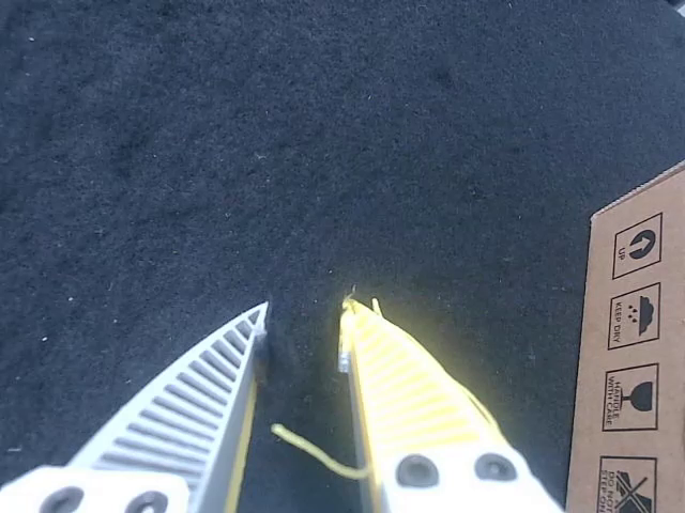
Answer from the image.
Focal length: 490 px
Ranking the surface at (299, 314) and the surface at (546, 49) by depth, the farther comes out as the surface at (546, 49).
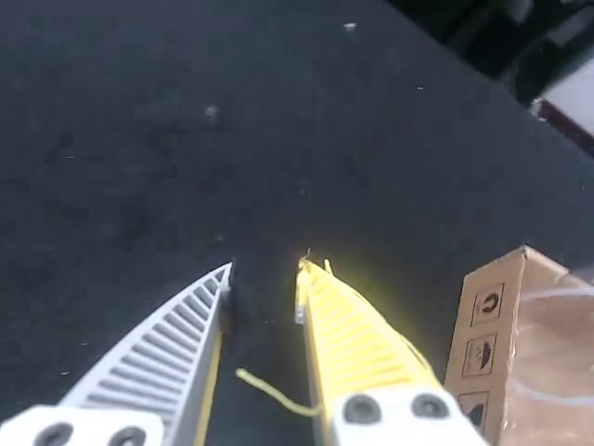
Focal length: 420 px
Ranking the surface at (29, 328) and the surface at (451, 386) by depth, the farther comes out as the surface at (451, 386).
